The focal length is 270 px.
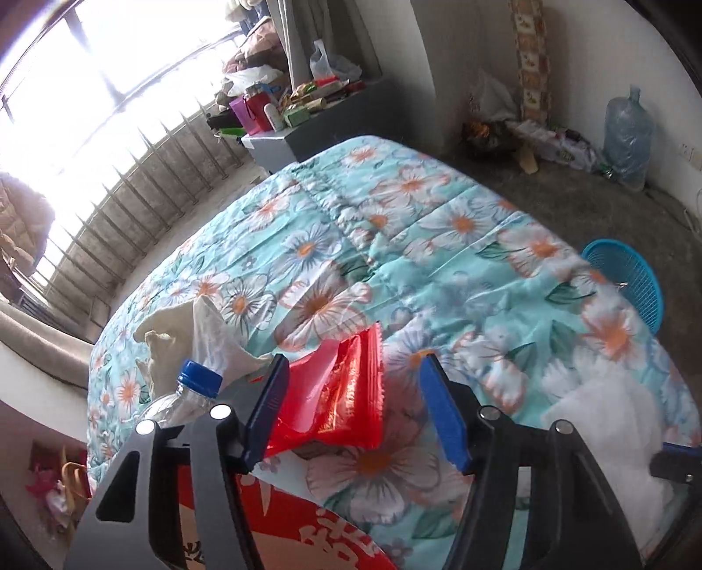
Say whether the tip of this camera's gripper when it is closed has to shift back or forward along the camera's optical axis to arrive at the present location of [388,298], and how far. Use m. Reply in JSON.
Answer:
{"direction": "forward", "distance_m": 0.051}

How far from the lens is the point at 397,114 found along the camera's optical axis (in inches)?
36.46

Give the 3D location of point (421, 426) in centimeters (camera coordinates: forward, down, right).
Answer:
(13.0, 7.1, 3.8)

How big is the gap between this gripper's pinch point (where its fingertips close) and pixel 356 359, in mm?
6

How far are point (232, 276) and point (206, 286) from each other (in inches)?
1.40

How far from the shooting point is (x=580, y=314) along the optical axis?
5.31 inches

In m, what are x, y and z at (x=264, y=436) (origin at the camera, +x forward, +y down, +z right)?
(0.075, 0.046, -0.028)

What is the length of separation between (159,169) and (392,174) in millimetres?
1969

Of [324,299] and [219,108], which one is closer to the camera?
[324,299]

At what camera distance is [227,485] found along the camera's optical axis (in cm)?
4.6

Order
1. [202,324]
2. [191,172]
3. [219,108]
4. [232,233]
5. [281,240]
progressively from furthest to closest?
[191,172] → [219,108] → [232,233] → [281,240] → [202,324]

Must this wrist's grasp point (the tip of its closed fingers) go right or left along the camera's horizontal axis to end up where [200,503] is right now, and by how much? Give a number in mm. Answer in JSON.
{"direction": "left", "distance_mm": 32}

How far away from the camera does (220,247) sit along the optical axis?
28.4cm

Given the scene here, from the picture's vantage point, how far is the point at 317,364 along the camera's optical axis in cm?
14.9

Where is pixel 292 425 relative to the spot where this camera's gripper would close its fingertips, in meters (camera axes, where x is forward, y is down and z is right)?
(-0.004, 0.033, -0.030)

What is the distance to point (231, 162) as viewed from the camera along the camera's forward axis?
175.7 cm

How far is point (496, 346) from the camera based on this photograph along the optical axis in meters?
0.14

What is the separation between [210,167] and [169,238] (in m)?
0.62

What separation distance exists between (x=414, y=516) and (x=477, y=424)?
0.08 meters

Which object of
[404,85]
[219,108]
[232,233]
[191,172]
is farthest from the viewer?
[191,172]

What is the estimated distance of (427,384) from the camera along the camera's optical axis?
0.336ft

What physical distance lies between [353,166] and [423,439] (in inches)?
11.61

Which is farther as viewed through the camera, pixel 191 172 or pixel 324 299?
pixel 191 172

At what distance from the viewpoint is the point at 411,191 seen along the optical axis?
9.67 inches

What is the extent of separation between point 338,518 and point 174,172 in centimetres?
214.4

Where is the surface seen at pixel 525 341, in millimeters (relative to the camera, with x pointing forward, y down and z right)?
(141, 29, 109)

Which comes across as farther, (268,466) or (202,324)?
(202,324)
